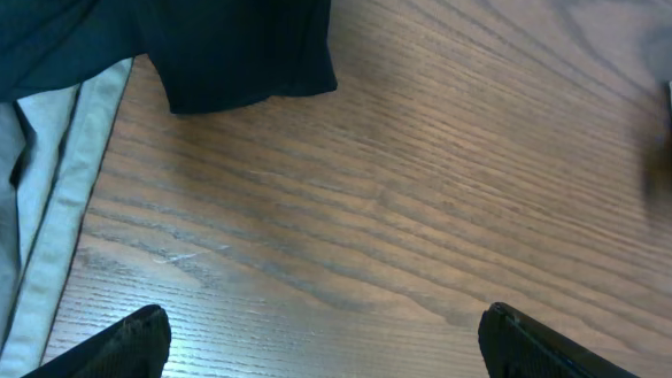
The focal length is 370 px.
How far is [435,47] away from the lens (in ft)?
0.83

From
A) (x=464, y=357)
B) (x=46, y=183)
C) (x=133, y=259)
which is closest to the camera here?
(x=46, y=183)

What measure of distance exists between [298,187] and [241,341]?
95 millimetres

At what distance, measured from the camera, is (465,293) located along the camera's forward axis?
25.9 cm

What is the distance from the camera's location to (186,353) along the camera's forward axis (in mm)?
202

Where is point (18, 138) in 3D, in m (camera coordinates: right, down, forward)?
(-0.138, -0.022, 0.157)

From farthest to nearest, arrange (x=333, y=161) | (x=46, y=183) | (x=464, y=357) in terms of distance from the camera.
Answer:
(x=464, y=357) > (x=333, y=161) > (x=46, y=183)

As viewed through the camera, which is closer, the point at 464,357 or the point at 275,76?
the point at 275,76

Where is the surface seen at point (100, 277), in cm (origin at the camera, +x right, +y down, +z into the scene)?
(-12.2, 4.6, 18.9)

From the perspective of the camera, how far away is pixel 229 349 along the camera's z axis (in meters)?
0.21

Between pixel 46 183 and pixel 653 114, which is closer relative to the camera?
pixel 46 183

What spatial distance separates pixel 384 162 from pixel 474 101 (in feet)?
0.27

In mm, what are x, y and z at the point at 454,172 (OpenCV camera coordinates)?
(80, -11, 256)

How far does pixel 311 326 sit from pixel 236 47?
163 millimetres

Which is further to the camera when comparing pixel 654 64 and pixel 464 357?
pixel 654 64

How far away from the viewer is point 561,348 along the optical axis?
6.9 centimetres

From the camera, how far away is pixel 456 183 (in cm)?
25.7

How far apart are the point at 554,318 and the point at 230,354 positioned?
237 mm

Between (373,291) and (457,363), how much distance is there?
0.08 meters

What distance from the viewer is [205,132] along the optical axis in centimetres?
20.5

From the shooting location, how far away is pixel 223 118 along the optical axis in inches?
8.20

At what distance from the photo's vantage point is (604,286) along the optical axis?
300 mm

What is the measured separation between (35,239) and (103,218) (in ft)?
0.10
